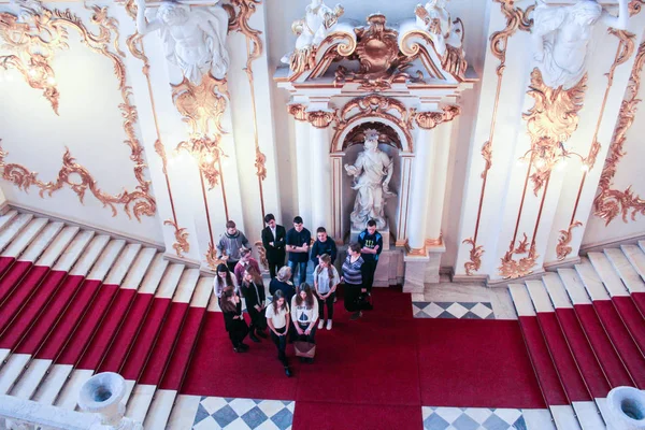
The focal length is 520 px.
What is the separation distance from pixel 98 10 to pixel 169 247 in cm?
361

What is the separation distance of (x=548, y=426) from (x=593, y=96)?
13.3 ft

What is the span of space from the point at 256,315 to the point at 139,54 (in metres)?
3.75

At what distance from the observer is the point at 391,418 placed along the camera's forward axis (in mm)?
6371

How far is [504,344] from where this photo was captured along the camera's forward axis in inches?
286

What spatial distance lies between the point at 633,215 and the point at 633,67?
2287 millimetres

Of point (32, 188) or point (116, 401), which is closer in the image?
point (116, 401)

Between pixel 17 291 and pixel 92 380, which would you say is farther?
pixel 17 291

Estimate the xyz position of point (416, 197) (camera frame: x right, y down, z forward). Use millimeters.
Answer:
(1329, -251, 7375)

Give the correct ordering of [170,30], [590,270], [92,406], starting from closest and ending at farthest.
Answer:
1. [92,406]
2. [170,30]
3. [590,270]

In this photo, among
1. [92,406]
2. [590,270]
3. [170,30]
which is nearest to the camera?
[92,406]

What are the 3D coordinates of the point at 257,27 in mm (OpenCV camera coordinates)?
(-802, -2313, 6434)

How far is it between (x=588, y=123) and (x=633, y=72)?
756 mm

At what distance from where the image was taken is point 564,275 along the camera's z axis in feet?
25.7

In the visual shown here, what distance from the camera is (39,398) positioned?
6.02m

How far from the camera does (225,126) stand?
7.12m

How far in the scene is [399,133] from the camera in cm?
708

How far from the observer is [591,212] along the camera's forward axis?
24.9ft

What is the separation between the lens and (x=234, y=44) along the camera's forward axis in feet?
21.5

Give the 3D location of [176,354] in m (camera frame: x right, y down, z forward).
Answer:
(-1.99, 1.90, 7.14)

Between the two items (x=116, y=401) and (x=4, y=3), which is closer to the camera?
(x=116, y=401)

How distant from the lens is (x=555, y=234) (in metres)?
7.73

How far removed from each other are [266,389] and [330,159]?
320 centimetres
